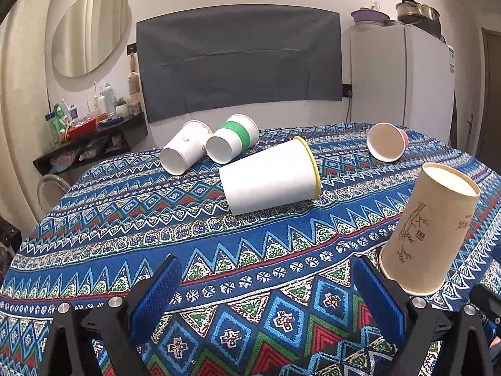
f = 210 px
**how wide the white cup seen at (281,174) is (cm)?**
It measures about 5.7 cm.

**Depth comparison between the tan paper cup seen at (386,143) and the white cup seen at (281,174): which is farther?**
the tan paper cup

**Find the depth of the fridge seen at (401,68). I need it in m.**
Somewhere near 0.725 m.

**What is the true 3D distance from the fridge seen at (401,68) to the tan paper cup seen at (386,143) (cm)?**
About 77.7 cm.

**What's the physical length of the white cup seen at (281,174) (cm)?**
Estimated 9.1 cm.

